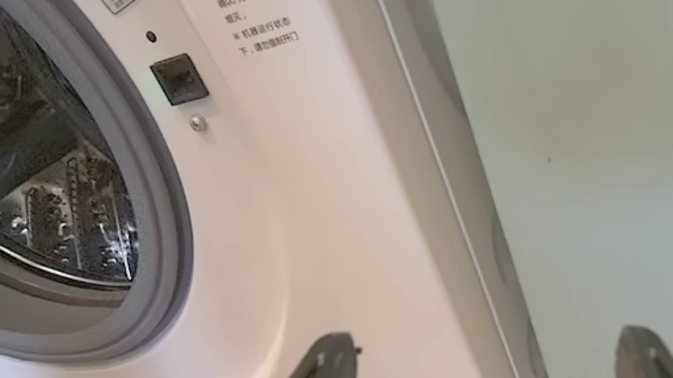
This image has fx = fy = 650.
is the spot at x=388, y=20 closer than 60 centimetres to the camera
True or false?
True.
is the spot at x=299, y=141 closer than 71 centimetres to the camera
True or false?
True.
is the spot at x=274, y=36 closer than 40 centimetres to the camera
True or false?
True.
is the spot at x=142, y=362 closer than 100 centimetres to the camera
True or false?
True.
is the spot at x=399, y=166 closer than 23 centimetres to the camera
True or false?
False.
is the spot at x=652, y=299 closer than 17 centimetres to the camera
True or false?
False.
